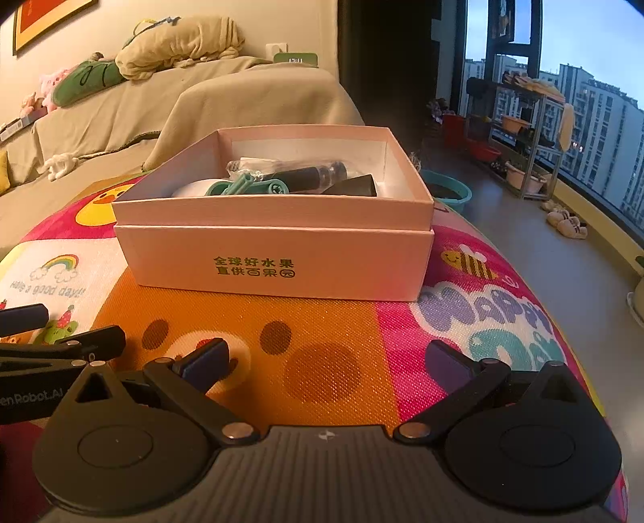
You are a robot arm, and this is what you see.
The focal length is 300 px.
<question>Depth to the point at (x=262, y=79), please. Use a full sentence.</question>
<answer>The point at (x=262, y=79) is at a depth of 14.6 in.</answer>
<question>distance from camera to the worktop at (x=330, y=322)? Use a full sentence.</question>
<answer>The range from the camera to the worktop at (x=330, y=322) is 6.7 in.</answer>
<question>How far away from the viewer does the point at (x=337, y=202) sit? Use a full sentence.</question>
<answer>The distance from the camera to the point at (x=337, y=202) is 5.7 in.</answer>
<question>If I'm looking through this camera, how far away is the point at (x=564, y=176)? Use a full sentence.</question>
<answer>The point at (x=564, y=176) appears at a camera distance of 61.8 in.</answer>
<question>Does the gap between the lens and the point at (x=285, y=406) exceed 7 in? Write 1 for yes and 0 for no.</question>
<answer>0</answer>
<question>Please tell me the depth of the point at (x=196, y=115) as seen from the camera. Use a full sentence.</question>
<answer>Measured from the camera, the point at (x=196, y=115) is 15.2 in away.</answer>
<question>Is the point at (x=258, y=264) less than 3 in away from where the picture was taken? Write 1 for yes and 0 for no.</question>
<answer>0</answer>
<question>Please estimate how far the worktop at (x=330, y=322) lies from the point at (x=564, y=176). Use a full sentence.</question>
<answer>The distance separating the worktop at (x=330, y=322) and the point at (x=564, y=176) is roughly 91.3 in.</answer>
